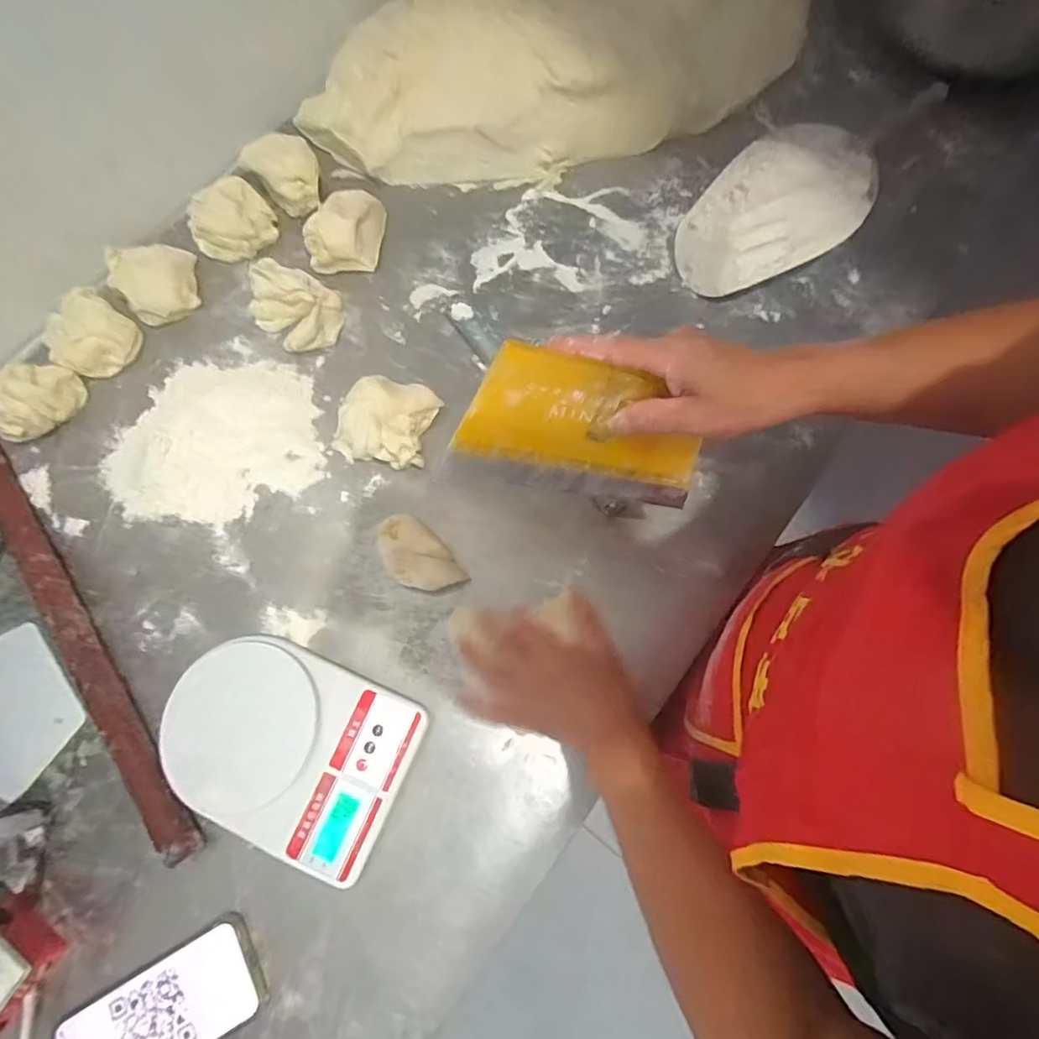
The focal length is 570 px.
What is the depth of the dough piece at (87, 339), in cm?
62.3
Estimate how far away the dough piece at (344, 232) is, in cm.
65.4
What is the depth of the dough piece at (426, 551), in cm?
54.1
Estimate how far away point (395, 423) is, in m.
0.550
